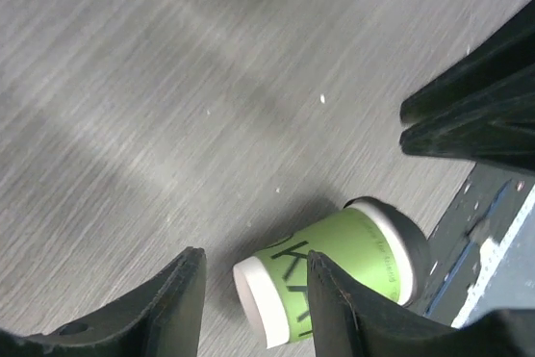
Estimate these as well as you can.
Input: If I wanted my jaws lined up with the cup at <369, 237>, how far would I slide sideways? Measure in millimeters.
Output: right by 73 millimeters
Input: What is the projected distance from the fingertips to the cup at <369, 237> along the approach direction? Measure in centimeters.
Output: 6.3 centimeters
